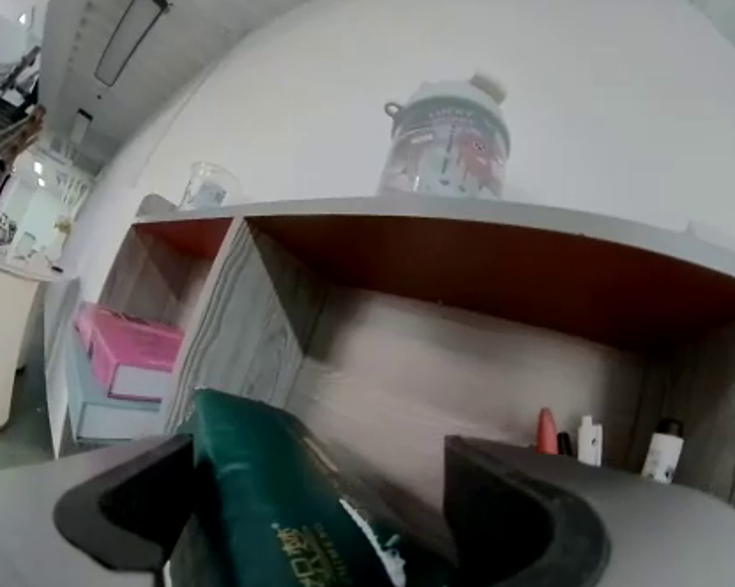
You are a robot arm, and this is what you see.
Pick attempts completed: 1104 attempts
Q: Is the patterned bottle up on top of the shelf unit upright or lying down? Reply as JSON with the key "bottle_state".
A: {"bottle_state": "upright"}
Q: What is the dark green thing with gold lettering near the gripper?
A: A soft package, possibly of tissues or wipes
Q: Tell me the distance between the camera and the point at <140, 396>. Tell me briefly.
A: The depth is 15.5 centimetres.
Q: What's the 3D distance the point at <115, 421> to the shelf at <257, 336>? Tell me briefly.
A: Estimated: 13.4 centimetres.
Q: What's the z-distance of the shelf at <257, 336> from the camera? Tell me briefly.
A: Roughly 20.7 centimetres from the viewpoint.
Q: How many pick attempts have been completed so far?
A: So far, 1104 pick attempts have been completed.
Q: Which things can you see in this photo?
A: There is a shelf unit with a patterned bottle, a clear cup, pink and pale blue boxes or books, some pens or markers, and a dark green package by the black gripper jaws.
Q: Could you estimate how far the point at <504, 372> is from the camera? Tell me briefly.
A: About 19.9 centimetres from the camera.
